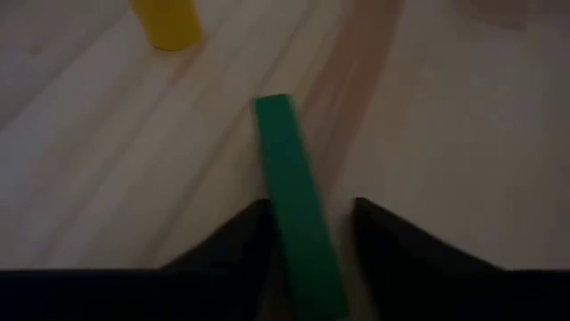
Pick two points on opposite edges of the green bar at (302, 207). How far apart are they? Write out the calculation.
True span ≈ 1.4 cm
Edge pixels: (274, 214), (320, 204)
Span in the image = √((320 - 274)² + (214 - 204)²) = 47 px
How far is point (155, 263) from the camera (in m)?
0.101
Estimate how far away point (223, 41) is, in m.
0.150
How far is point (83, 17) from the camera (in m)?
0.157
